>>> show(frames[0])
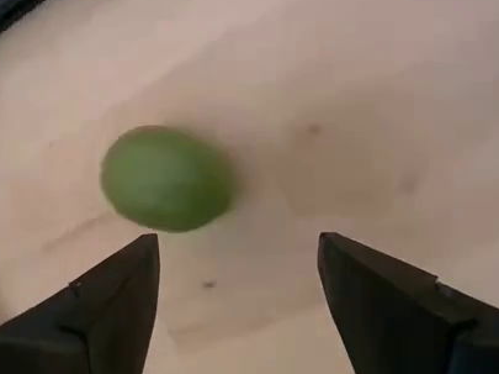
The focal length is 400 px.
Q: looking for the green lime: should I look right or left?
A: Left.
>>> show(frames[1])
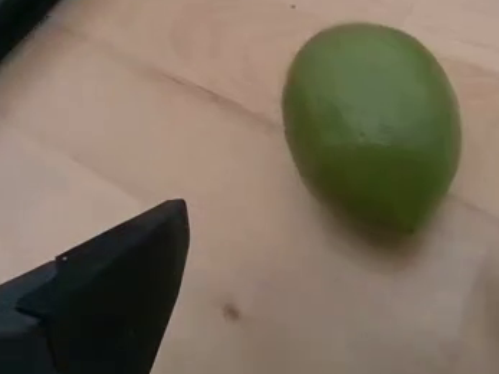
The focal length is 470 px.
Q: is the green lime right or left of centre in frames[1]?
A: Right.
